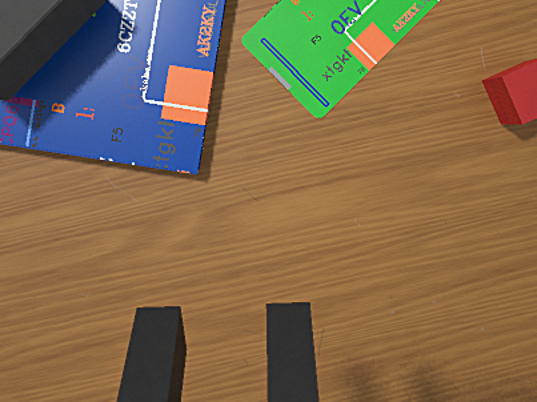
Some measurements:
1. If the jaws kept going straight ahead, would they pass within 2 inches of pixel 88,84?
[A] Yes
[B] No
B
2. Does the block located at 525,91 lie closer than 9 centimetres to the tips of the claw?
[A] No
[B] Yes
A
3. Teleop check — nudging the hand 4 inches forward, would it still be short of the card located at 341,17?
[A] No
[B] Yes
B
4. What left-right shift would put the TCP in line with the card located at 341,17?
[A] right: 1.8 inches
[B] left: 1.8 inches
A
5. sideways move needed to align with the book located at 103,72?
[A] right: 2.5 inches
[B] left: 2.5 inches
B
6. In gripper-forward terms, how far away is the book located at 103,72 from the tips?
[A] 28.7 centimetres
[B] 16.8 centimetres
B
